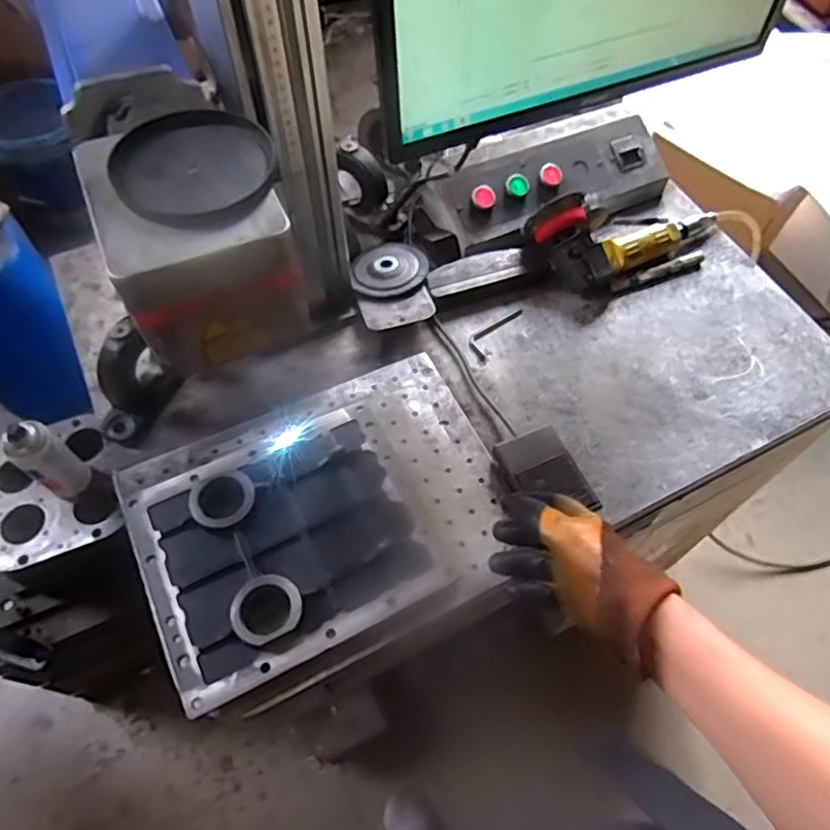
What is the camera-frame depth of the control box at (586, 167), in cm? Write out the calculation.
Opposite edges: (432, 223), (659, 153)
True span across the view ≈ 30.9 cm
Span in pixels = √((659 - 432)² + (223 - 153)²) = 238 px
Focal length ≈ 640 px
Distance = focal length · true span / span in pixels = 640 · 30.9 / 238 = 83.1 cm
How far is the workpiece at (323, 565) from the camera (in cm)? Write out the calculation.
Opposite edges: (151, 613), (430, 521)
True span across the view ≈ 26.7 cm
Span in pixels = √((430 - 151)² + (613 - 521)²) = 294 px
Distance = focal length · true span / span in pixels = 640 · 26.7 / 294 = 58.1 cm
